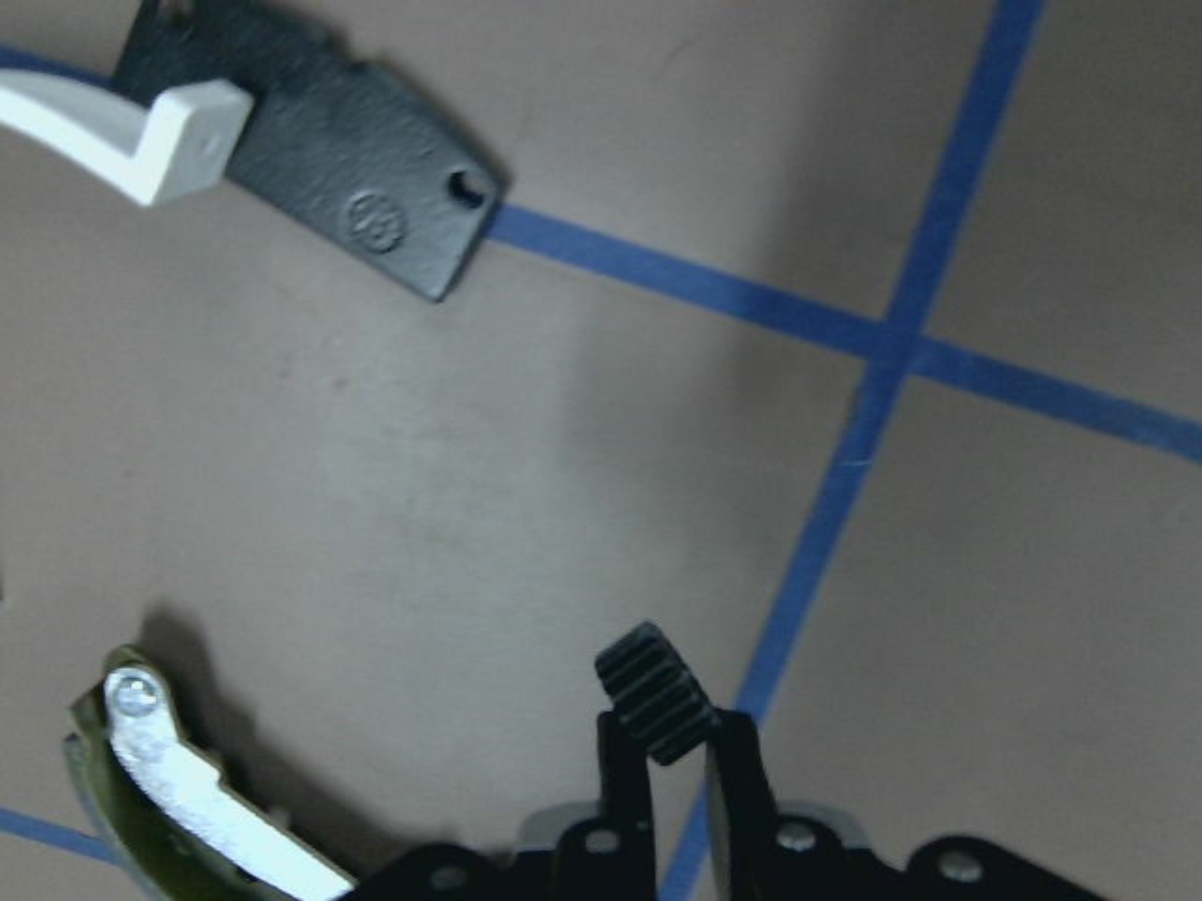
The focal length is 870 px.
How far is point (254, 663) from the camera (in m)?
0.261
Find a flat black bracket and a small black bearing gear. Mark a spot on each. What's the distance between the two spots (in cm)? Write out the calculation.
Flat black bracket: at (329, 179), depth ≈ 20.4 cm
Small black bearing gear: at (652, 693), depth ≈ 15.3 cm
Offset in the image plane ≈ 12.9 cm
Depth offset = 20.4 − 15.3 = 5.1 cm
Straight-line distance = √(offset in the image plane² + depth offset²) = √(12.9² + 5.1²) = 13.9 cm
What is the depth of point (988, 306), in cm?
21.2
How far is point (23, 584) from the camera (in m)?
0.258
